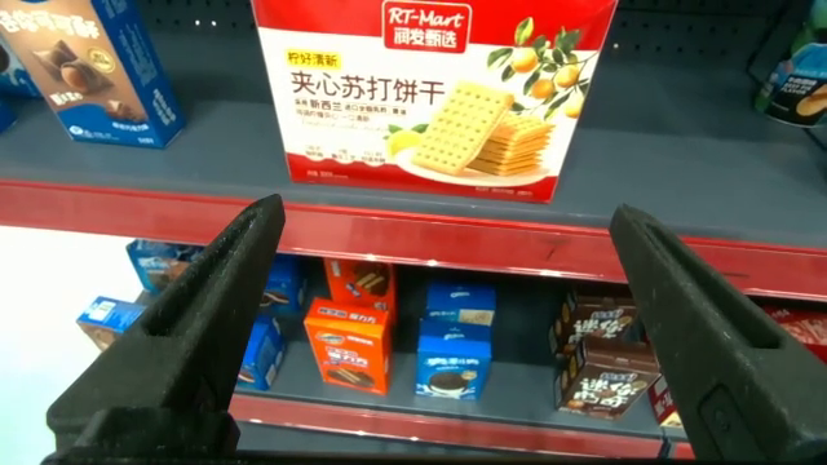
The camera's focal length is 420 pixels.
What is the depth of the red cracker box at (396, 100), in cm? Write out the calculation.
True size ≈ 19.6 cm
Edges: (274, 100), (583, 100)
Size in the image = 583 - 274 = 309 px
Depth = focal length * true size / size in the image = 420 * 19.6 / 309 = 26.6 cm
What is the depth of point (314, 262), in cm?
75.2
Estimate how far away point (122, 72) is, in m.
0.304
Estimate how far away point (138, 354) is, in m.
0.075
